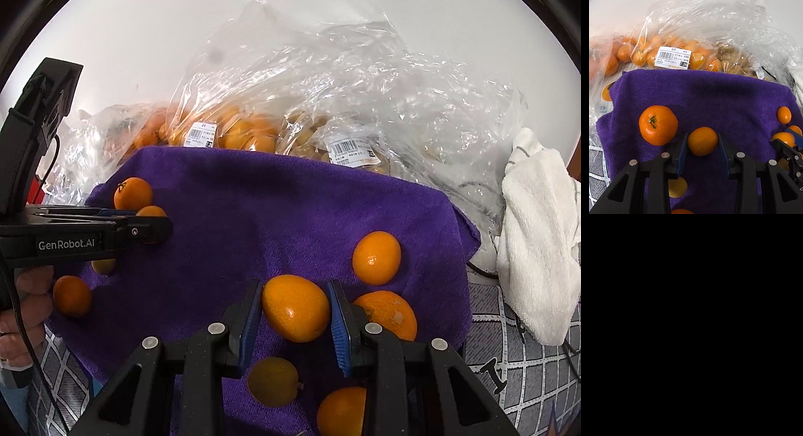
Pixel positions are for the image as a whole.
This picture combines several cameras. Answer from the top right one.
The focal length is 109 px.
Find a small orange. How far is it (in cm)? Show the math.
Position in the image: (702, 141)
Edge pixels: (689, 149), (716, 133)
Apparent size = sqrt((716 - 689)^2 + (149 - 133)^2) = 31 px
Real size ≈ 3.2 cm
Depth = focal length * real size / apparent size = 109 * 3.2 / 31 = 11.3 cm
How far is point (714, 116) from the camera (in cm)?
15.1
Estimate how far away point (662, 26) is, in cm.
14.6
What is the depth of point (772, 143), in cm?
13.9
